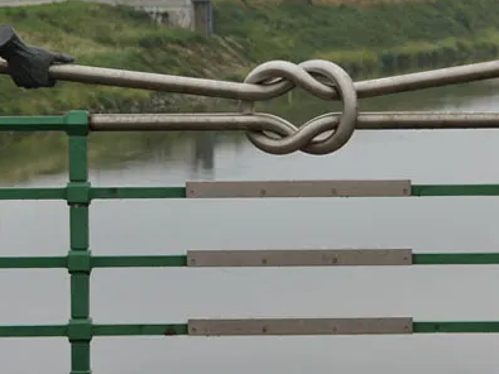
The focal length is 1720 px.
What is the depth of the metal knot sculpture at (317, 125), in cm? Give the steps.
Endpoints: (243, 82), (353, 82)
Actual span ≈ 33.9 cm
Span in pixels = 353 - 243 = 110 px
Distance = focal length · actual span / span in pixels = 1720 · 33.9 / 110 = 530.1 cm
